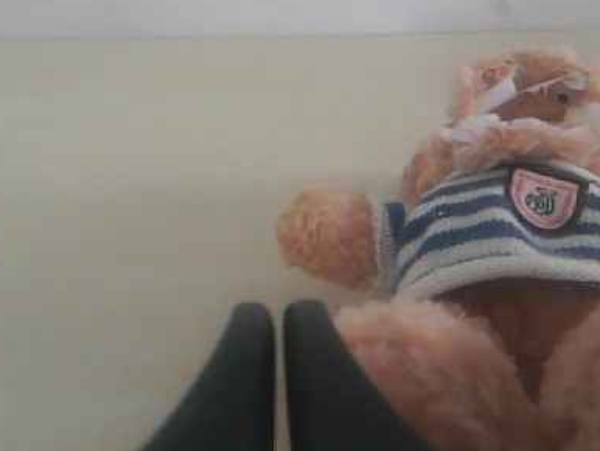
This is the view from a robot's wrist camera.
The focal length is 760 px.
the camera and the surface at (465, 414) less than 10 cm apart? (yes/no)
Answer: no
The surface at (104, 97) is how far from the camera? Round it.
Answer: 59 cm
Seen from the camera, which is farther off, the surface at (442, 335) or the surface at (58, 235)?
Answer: the surface at (58, 235)
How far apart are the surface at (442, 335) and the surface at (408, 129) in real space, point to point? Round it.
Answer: 32 cm
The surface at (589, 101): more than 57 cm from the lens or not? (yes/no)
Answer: no
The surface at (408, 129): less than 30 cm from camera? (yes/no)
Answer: no
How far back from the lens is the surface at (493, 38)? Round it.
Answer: 66 cm
